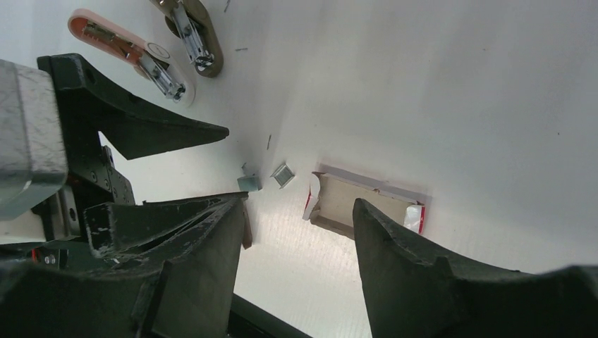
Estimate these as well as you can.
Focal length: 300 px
Compared with the spot at [328, 136], is the spot at [477, 218] closer to the camera? Answer yes or no. Yes
Compared with the metal channel at [196, 36], is the spot at [104, 123] closer to the camera? Answer yes or no. Yes
Compared with the spot at [265, 81], is the spot at [123, 179] closer to the camera? Answer yes or no. Yes
Along the viewing direction, how far away is the spot at [275, 77]? Maybe 23.7 cm.
